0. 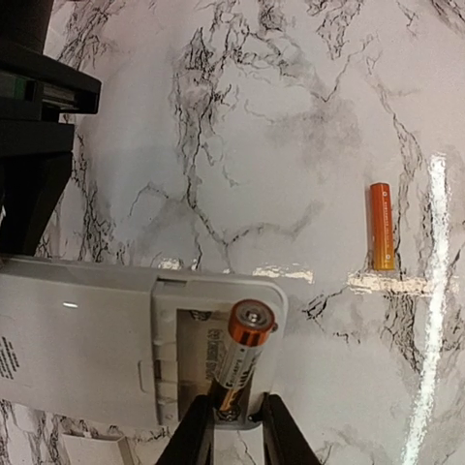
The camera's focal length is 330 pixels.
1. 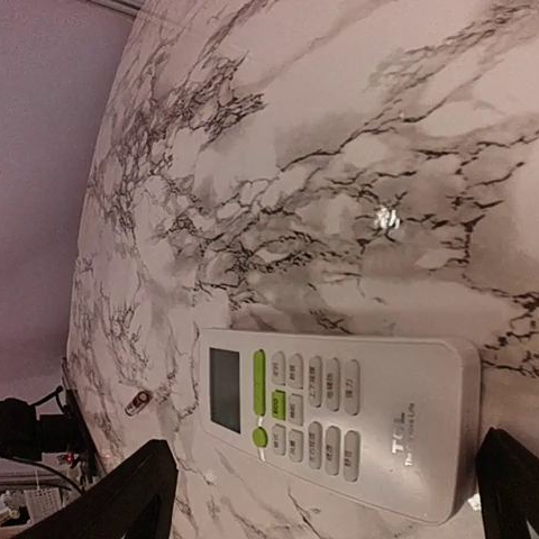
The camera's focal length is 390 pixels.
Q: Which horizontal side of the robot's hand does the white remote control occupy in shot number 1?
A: Right.
